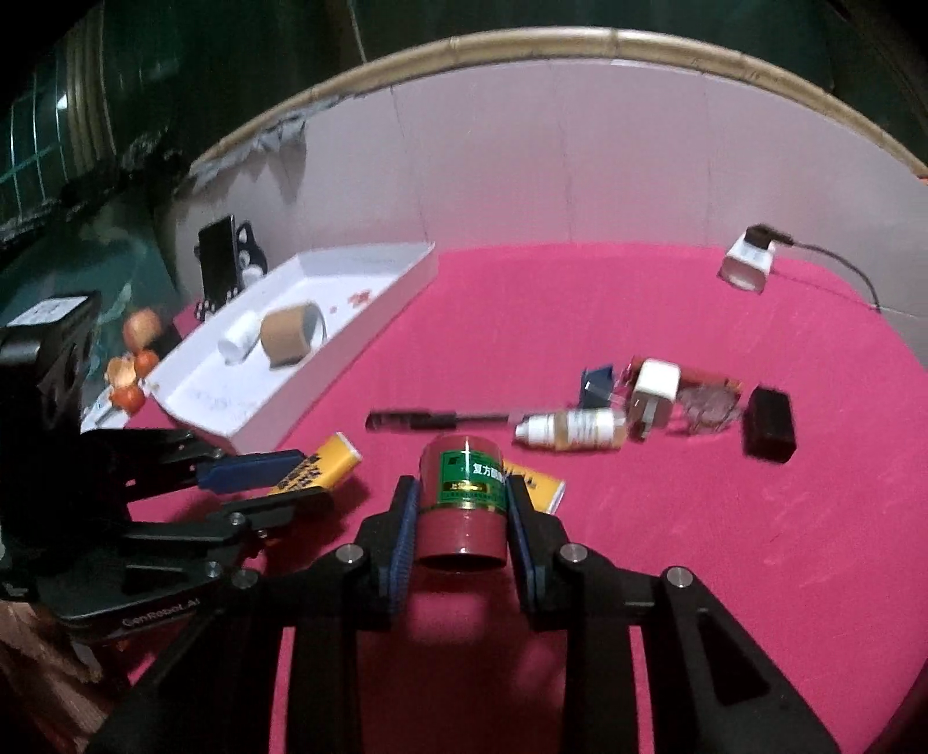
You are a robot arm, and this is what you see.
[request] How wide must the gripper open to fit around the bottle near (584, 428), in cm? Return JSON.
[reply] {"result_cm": 2.1}
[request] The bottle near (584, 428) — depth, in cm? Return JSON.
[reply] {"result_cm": 18.2}
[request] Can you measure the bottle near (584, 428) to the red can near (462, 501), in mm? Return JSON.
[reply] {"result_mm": 106}
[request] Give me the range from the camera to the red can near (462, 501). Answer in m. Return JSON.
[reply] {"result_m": 0.100}
